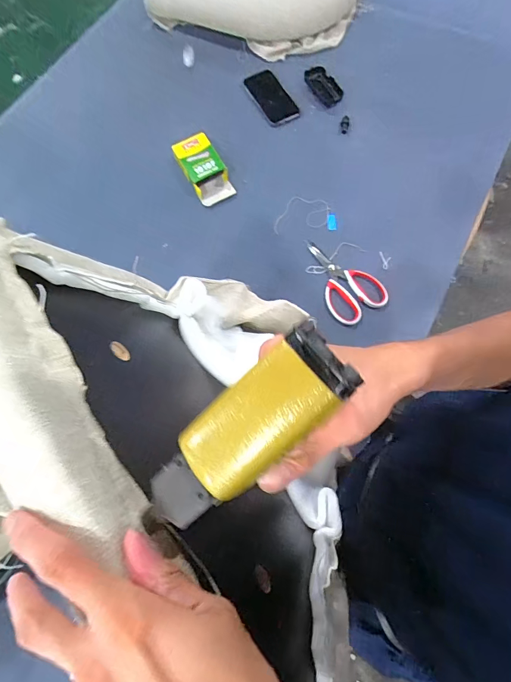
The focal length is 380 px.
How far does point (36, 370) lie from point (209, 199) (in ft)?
2.16

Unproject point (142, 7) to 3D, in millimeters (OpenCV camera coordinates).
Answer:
(-306, -898, 1014)

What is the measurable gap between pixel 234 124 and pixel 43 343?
0.87 meters

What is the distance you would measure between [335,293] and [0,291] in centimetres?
56.1

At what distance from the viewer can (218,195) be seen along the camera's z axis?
0.80 meters

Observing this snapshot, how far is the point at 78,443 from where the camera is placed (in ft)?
0.70

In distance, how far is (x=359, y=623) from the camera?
391mm

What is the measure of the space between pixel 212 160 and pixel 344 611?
78.6 centimetres

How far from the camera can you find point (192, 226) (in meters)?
0.77

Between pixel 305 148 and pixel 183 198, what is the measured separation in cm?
32.2

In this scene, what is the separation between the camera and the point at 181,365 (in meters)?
0.51

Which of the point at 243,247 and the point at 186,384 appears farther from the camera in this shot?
the point at 243,247

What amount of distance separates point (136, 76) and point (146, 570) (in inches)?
44.45

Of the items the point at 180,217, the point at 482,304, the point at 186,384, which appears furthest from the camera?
the point at 482,304

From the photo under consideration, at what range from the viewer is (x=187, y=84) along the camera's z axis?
95.7cm

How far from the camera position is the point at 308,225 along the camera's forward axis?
0.76 meters

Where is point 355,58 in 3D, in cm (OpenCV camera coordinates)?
(24.3, -68.2, 91.0)

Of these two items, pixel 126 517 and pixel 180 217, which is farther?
pixel 180 217

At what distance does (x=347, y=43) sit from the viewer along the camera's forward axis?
92.3 centimetres

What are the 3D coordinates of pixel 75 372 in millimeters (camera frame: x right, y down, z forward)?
(-117, 21, 245)

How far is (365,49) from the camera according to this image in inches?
36.23

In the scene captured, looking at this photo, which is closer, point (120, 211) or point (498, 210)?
point (120, 211)

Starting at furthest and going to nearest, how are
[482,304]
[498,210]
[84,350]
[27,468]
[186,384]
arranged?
[498,210]
[482,304]
[186,384]
[84,350]
[27,468]
